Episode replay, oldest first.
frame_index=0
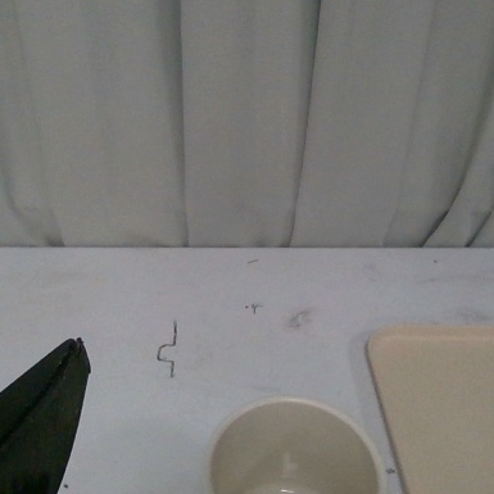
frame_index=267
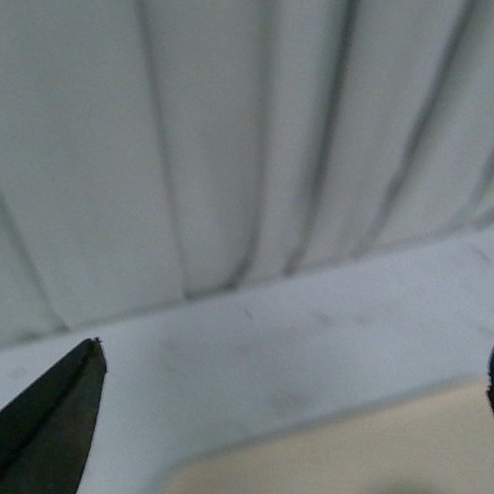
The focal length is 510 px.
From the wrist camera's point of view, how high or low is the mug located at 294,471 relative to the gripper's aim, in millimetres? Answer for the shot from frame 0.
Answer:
233 millimetres down in the tool frame.
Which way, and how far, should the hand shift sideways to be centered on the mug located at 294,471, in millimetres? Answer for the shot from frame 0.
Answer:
Estimate: 28 millimetres to the right.
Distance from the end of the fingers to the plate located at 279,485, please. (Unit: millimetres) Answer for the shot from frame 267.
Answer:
Distance is 275 millimetres.
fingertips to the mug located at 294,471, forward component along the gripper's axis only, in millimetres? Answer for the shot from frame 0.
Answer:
Around 136 millimetres forward.
